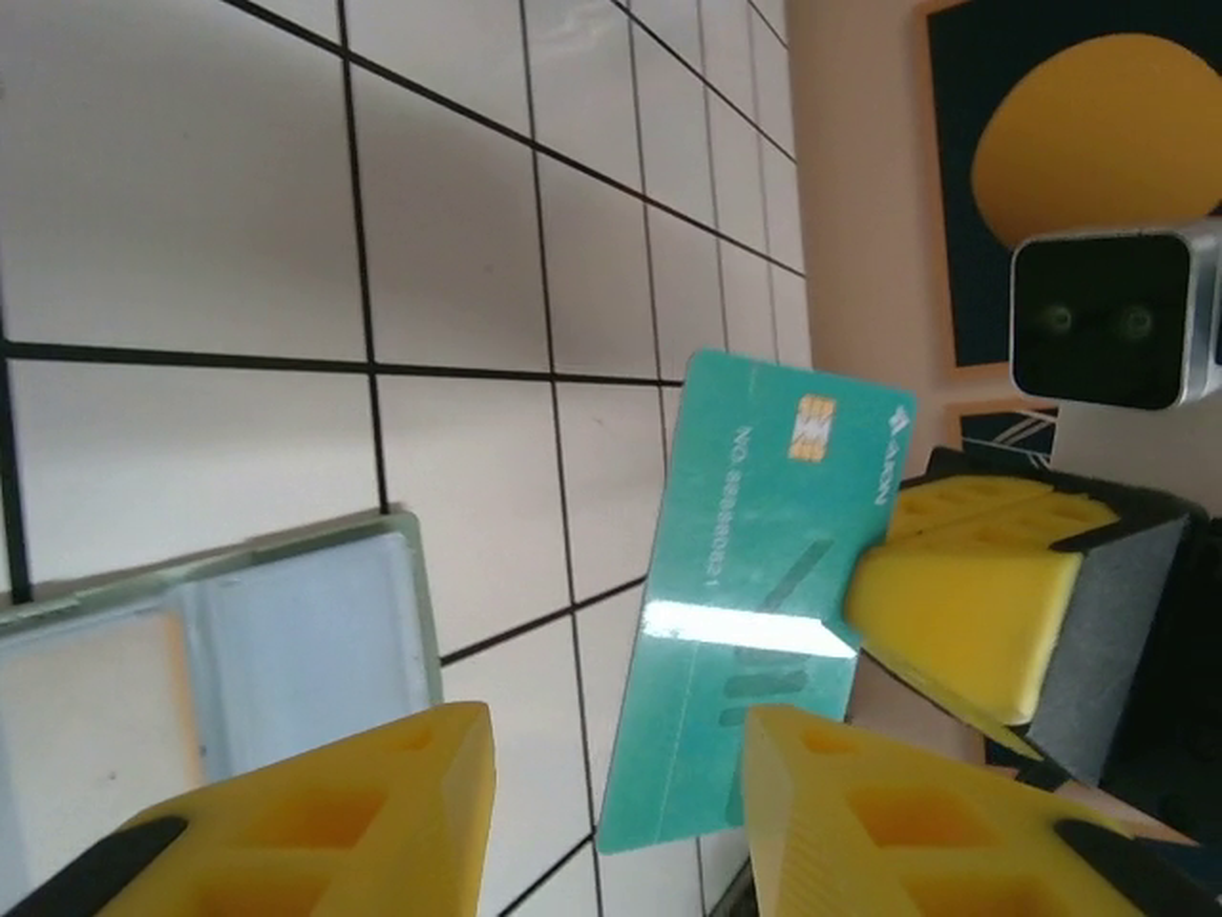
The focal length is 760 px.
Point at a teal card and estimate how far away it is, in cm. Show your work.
Position in the image: (755, 593)
Endpoints: (712, 832), (805, 369)
Size in the image = sqrt((805 - 712)**2 + (832 - 369)**2) = 472 px
Real size ~ 8.3 cm
Distance = focal length * real size / size in the image = 760 * 8.3 / 472 = 13.4 cm
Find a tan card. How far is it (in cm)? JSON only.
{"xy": [86, 717], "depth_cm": 16.1}
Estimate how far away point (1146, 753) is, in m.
0.156
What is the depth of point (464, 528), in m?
0.271
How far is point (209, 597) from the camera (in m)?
0.187
